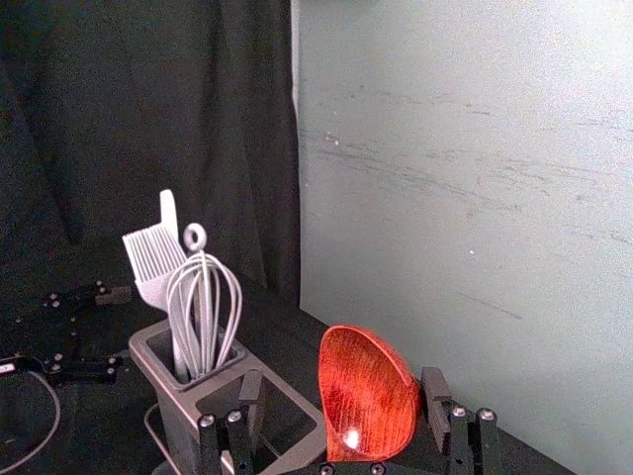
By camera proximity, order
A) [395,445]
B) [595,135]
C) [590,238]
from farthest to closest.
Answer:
[590,238]
[595,135]
[395,445]

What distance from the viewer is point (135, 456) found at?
0.366 metres

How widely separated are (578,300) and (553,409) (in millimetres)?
220

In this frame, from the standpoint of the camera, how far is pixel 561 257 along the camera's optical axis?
59.2cm

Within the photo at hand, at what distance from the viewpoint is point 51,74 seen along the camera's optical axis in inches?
24.59

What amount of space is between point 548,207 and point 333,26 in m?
0.502

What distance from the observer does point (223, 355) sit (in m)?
0.257

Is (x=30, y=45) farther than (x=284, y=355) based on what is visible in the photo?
Yes

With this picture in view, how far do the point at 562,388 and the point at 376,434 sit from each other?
2.073 feet

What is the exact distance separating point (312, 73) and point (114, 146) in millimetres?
416

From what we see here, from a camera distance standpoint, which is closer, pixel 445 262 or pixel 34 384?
pixel 34 384

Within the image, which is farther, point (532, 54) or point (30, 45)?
point (30, 45)

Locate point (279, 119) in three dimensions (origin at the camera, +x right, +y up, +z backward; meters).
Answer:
(-0.079, 0.258, -0.843)

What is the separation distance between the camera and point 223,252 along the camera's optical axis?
94.2 centimetres

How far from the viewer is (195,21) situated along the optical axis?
2.340ft

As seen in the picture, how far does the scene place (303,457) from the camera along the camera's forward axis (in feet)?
0.660

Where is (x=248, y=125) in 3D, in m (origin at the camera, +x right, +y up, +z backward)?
(-0.144, 0.244, -0.837)

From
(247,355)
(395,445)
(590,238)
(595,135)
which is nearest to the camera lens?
(395,445)

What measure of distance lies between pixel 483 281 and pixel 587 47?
0.380 metres

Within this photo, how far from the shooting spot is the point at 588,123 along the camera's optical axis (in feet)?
1.700

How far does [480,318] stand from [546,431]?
0.768ft

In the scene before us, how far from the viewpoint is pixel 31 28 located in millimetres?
587

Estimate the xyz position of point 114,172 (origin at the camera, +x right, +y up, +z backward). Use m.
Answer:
(-0.387, 0.127, -0.744)
